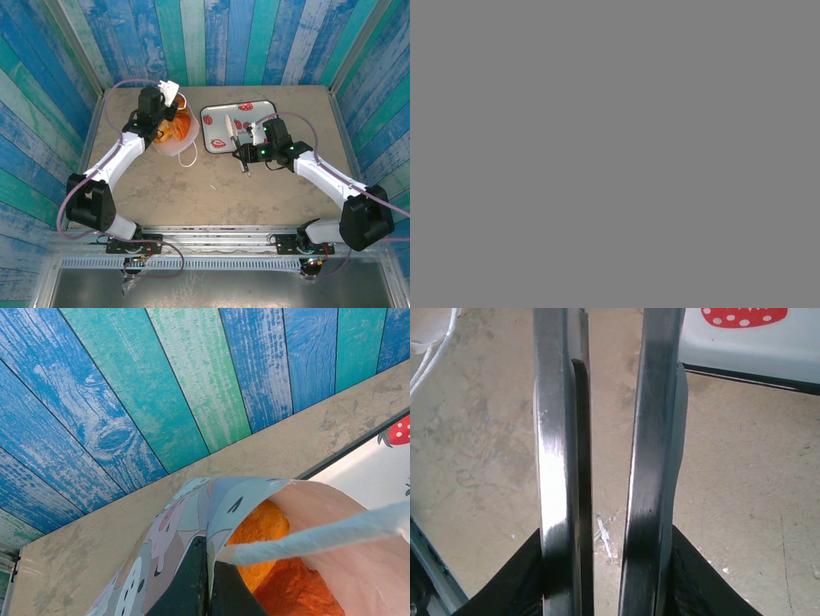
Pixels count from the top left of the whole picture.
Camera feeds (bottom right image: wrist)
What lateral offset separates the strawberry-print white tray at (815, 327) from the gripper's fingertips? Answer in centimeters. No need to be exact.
13 centimeters right

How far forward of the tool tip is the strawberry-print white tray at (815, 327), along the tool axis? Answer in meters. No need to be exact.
Approx. 0.14 meters

